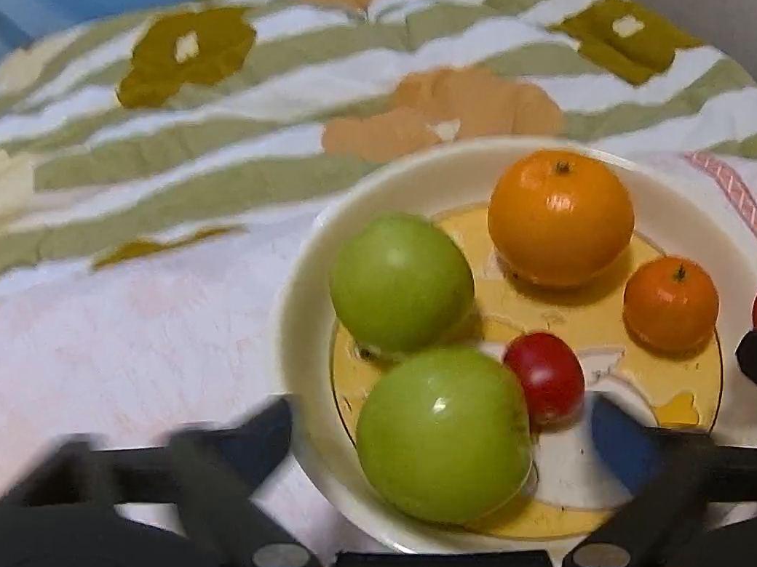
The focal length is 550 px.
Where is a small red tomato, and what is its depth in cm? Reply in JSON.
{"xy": [542, 360], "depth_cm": 18.5}
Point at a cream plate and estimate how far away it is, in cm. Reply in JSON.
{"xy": [449, 182], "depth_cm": 25.8}
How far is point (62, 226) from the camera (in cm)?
57.6
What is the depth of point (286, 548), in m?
0.064
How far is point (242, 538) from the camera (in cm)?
6.6
